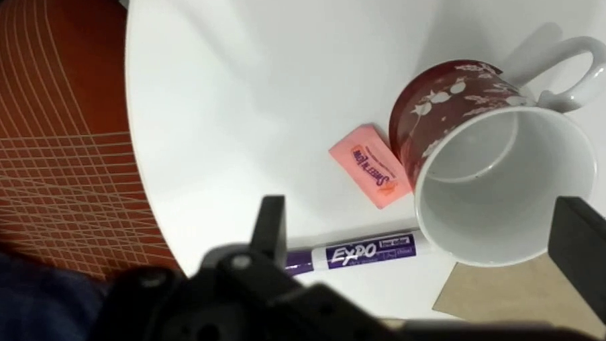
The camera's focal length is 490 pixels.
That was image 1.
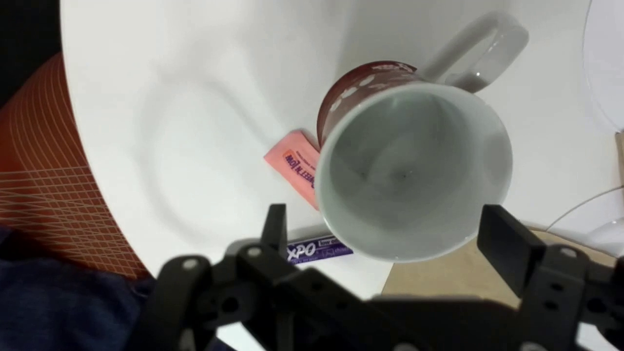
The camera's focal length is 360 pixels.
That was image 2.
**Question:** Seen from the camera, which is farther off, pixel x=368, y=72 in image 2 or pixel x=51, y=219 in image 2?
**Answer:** pixel x=51, y=219 in image 2

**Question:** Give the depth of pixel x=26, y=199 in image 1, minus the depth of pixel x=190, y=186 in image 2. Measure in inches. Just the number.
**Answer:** 14.9

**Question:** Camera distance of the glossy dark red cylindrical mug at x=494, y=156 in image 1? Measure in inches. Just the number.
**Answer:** 13.2

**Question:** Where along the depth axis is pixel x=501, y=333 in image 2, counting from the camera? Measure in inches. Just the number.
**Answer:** 3.2

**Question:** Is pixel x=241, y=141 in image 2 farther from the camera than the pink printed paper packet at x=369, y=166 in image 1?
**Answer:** No.

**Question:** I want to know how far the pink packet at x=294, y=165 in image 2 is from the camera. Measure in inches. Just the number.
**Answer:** 10.2

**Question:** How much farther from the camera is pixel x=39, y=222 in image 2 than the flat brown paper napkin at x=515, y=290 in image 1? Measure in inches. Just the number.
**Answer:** 7.7

